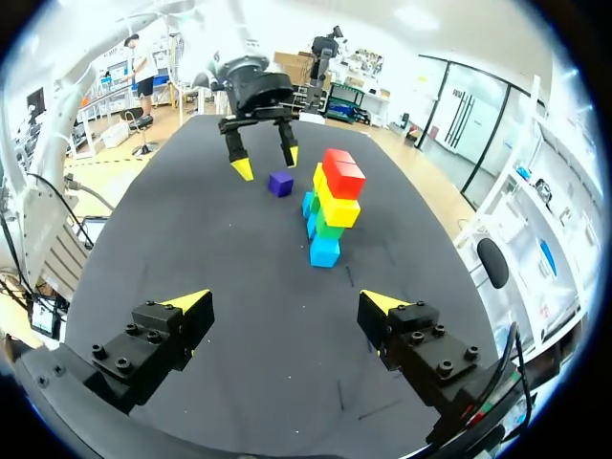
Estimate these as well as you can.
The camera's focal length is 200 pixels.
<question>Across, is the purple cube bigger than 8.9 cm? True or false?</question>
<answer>False</answer>
